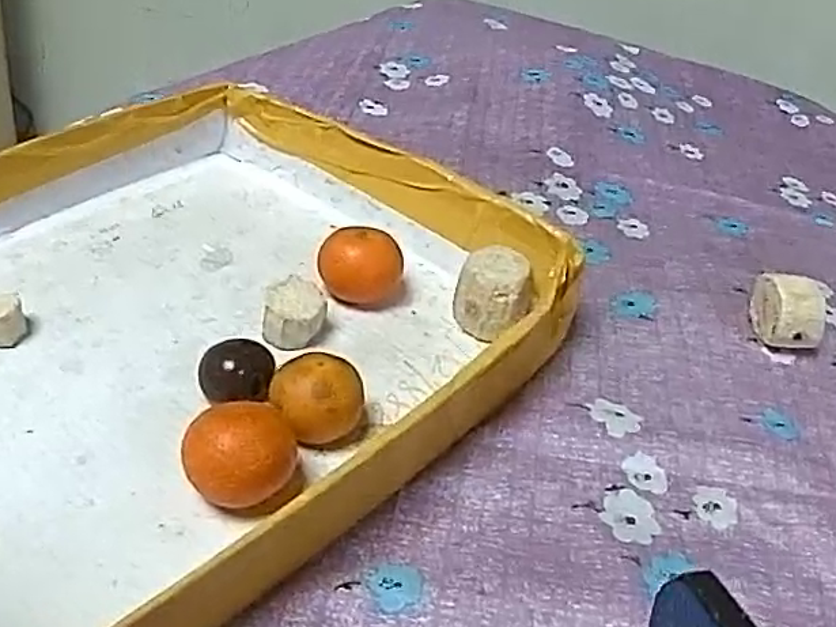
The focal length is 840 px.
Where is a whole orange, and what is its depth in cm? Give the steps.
Location: (238, 450)
Endpoints: (181, 455), (297, 455)
Apparent size = 297 - 181 = 116 px
Real size: about 3.4 cm
Distance = focal length * real size / apparent size = 840 * 3.4 / 116 = 24.6 cm
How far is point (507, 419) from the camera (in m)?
0.292
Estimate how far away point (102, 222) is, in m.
0.380
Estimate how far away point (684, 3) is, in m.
1.136
